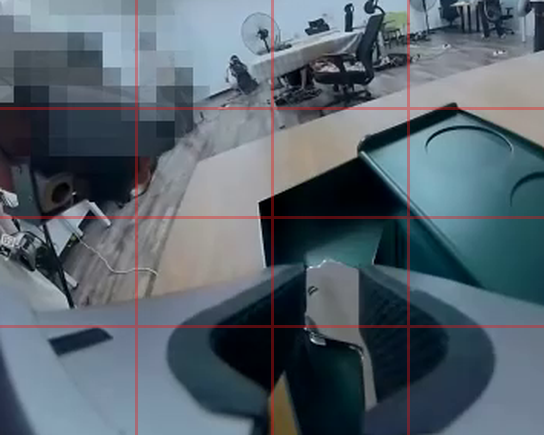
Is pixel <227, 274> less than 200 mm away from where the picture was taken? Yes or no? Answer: no
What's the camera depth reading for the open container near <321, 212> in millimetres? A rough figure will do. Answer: around 263 mm
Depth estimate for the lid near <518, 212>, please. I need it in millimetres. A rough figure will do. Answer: around 103 mm
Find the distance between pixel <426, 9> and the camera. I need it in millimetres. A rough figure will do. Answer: around 3072 mm
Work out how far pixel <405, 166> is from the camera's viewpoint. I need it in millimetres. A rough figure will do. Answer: around 180 mm
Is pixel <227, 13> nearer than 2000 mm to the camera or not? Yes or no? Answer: no
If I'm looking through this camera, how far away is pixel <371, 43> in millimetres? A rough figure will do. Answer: around 1580 mm
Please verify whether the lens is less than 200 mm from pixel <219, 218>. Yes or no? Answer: no
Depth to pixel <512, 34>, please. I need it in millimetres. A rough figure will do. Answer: around 2071 mm
